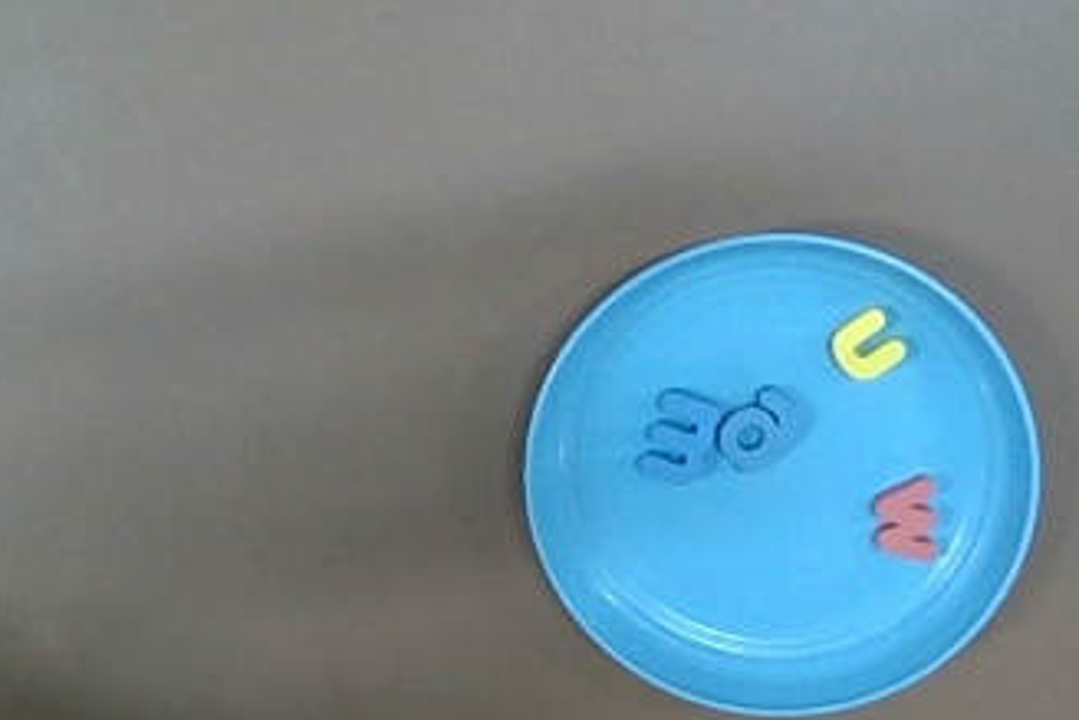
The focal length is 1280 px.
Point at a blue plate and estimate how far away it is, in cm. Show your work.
Position in the image: (781, 471)
Opposite edges: (527, 475), (1037, 475)
Size in pixels = 1037 − 527 = 510 px
Real size ≈ 19.7 cm
Distance = focal length × real size / size in pixels = 1280 × 19.7 / 510 = 49.4 cm
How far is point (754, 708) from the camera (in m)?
0.524
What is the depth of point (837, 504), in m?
0.515
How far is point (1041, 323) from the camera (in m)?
0.489
